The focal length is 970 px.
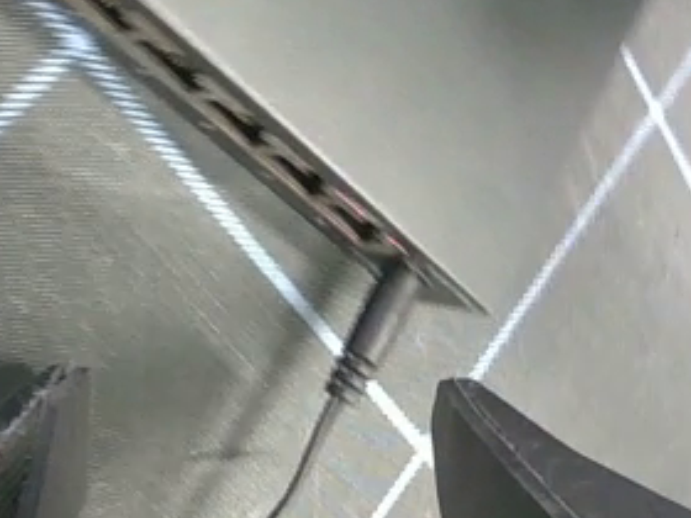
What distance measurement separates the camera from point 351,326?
18.5cm

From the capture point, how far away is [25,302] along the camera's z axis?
150 mm

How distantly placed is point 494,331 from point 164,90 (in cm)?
9.5

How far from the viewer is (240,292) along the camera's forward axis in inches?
6.84

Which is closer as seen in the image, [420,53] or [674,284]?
[420,53]

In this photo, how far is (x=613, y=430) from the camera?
0.242m

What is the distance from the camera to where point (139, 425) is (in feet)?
0.536

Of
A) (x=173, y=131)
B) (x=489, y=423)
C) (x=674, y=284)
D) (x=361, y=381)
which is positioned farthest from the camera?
(x=674, y=284)

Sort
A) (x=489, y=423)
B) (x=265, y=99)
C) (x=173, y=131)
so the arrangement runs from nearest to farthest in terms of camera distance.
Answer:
(x=489, y=423), (x=265, y=99), (x=173, y=131)

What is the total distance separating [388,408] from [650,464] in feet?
0.300

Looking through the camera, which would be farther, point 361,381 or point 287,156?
point 361,381

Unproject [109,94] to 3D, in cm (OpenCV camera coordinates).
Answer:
(-3.9, -2.7, 15.6)

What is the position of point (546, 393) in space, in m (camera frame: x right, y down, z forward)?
(0.046, 0.031, 0.226)

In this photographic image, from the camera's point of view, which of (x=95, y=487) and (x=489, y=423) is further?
(x=95, y=487)

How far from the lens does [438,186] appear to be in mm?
166

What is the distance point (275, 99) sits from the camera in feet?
0.466

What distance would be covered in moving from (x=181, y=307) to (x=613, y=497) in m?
0.091

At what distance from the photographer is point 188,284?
16.7cm

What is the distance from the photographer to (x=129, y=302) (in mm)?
161

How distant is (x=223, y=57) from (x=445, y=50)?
0.141ft

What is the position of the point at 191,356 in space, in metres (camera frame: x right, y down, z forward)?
(-0.027, 0.017, 0.169)

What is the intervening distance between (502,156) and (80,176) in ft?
0.242
